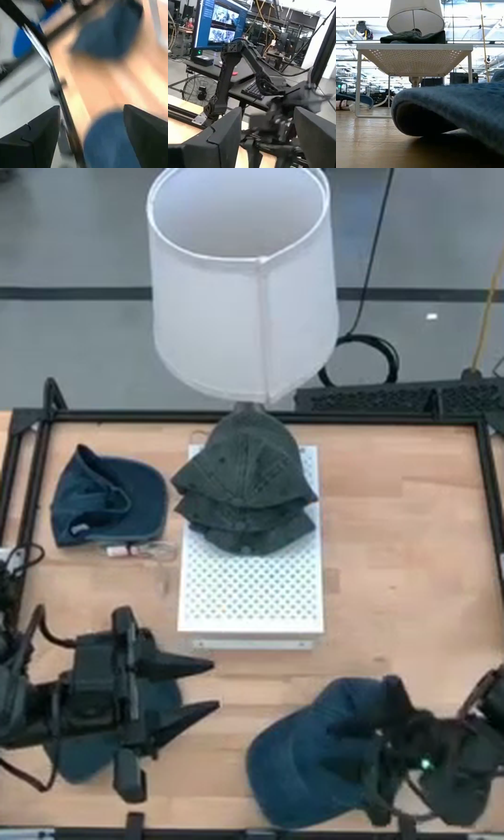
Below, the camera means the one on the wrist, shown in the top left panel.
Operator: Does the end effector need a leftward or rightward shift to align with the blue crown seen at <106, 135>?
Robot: Right, judging by the image.
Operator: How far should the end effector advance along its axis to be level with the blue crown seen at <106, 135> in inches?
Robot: 5.5 inches along the approach axis.
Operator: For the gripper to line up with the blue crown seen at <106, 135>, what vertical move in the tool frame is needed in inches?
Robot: 5.3 inches down in the tool frame.
